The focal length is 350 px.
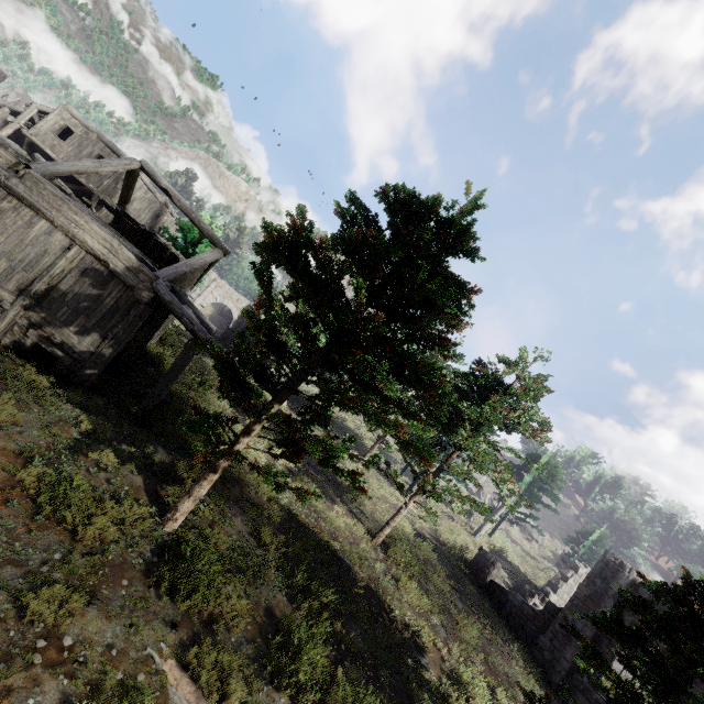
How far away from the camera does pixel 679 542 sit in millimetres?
73062

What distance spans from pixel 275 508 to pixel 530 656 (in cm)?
1250

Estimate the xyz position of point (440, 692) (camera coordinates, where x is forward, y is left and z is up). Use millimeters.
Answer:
(9625, -2421, -9309)

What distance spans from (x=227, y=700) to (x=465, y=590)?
49.5 ft

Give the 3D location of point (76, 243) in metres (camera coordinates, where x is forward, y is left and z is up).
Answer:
(10.67, 8.35, 3.28)

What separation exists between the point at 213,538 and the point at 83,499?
3.02 metres

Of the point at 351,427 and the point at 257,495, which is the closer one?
the point at 257,495

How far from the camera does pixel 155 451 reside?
1034cm

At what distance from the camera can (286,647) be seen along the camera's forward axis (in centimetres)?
721

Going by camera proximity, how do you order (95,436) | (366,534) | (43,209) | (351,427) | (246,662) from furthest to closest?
(351,427)
(366,534)
(43,209)
(95,436)
(246,662)

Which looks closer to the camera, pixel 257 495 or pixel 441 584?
pixel 257 495

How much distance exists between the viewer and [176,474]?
10.1 meters

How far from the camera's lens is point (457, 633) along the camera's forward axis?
13.3m

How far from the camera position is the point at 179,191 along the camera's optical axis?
75688 mm

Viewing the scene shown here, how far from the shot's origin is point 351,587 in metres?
10.9

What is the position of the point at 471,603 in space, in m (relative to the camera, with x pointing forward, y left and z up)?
(16.03, -5.44, -11.45)

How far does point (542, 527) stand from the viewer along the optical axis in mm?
58438

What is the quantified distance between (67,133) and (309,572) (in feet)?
102

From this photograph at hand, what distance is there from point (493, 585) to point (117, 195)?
34.8 metres

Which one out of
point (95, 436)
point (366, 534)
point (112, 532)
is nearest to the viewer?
point (112, 532)

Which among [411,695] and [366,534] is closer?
[411,695]

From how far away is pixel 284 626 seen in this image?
7.79 meters

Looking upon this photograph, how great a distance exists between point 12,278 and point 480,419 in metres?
16.1
